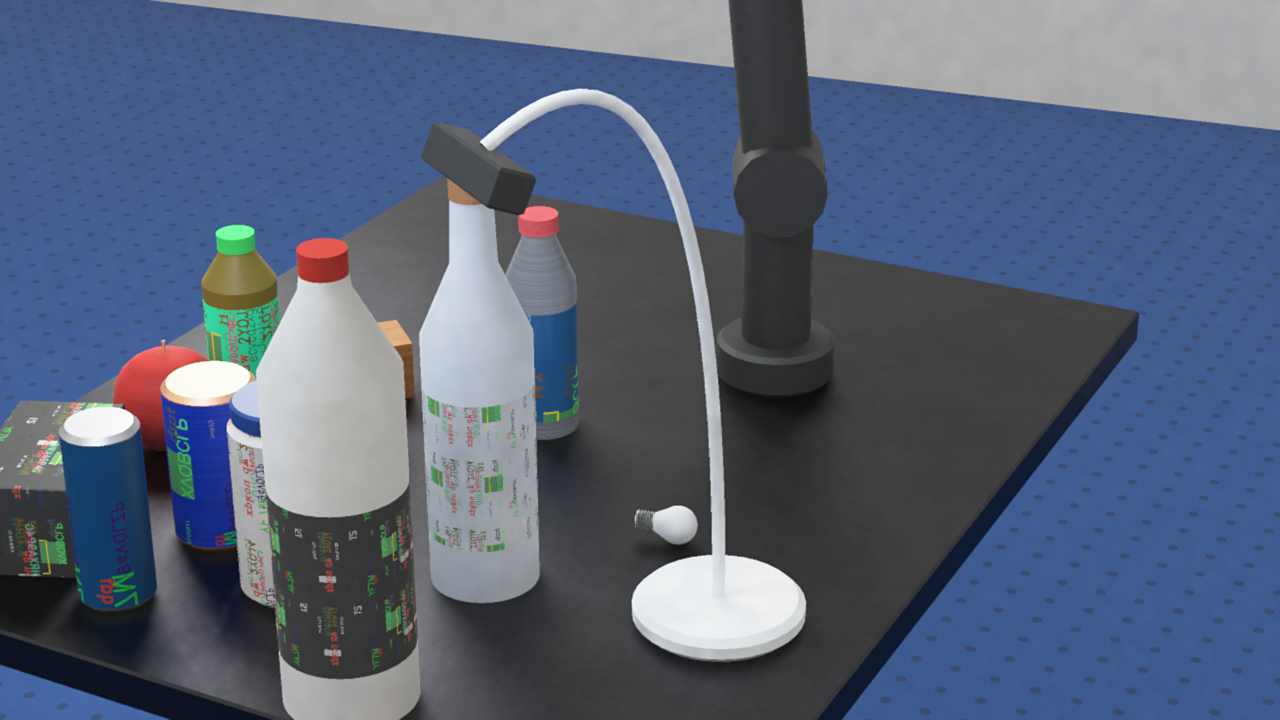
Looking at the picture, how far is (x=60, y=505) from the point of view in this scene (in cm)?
163.1

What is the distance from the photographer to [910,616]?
1.64 metres

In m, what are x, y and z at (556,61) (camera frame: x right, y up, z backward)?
(-0.167, 0.595, -4.725)

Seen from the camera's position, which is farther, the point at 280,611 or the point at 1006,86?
the point at 1006,86

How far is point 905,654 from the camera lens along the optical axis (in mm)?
2764

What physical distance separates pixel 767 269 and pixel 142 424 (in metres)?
0.50

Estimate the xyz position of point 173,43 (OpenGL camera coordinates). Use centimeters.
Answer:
(-95.3, 64.6, -483.8)

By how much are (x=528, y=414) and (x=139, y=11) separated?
12.049ft

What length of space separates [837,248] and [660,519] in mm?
2212

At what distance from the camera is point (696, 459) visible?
5.944 ft

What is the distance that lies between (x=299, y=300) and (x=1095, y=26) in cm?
323.2

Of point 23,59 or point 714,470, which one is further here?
point 23,59

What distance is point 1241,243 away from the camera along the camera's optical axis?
3870mm

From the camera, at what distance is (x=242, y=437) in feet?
5.14

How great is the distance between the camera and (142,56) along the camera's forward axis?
4.76 meters

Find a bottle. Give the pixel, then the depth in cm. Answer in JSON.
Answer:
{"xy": [338, 501], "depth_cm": 141.4}

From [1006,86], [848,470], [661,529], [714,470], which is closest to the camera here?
[714,470]

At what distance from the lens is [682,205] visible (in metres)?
1.45
